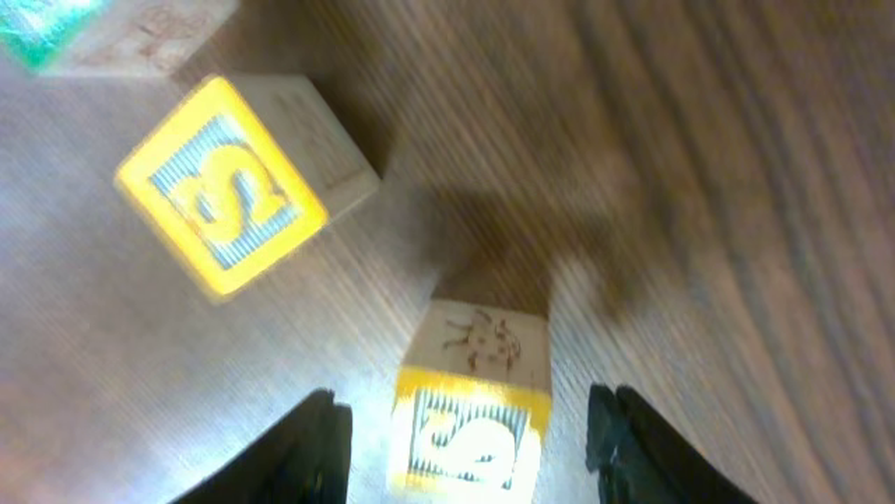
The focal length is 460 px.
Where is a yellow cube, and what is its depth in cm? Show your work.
Pixel: (470, 417)
Edge pixels: (397, 392), (548, 413)
Size in pixels = √((548 − 397)² + (413 − 392)²) = 152 px
Actual size ≈ 2.9 cm
Distance from the camera = focal length × actual size ÷ size in pixels = 460 × 2.9 ÷ 152 = 8.8 cm
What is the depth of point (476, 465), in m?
0.09
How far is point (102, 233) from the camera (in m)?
0.13
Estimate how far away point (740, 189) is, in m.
0.10
